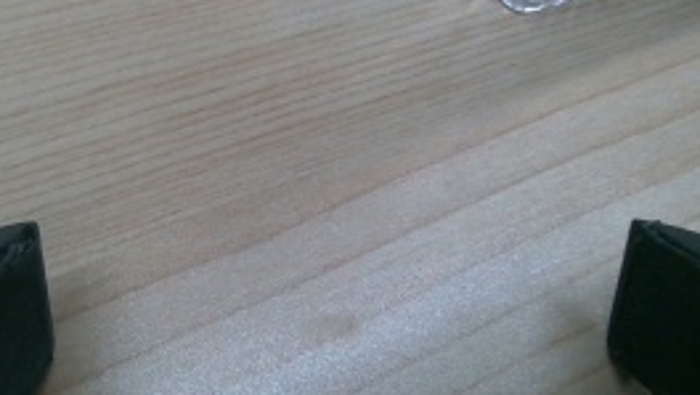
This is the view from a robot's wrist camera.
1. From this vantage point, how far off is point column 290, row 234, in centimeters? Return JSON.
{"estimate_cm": 11.4}
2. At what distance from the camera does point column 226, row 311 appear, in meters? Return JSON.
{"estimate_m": 0.105}
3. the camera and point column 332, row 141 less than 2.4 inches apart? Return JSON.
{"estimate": false}
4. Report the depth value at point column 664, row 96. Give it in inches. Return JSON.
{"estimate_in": 5.7}
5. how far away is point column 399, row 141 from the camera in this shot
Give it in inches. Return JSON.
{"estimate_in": 5.0}
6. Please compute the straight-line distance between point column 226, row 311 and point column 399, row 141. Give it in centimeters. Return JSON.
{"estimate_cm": 5.2}
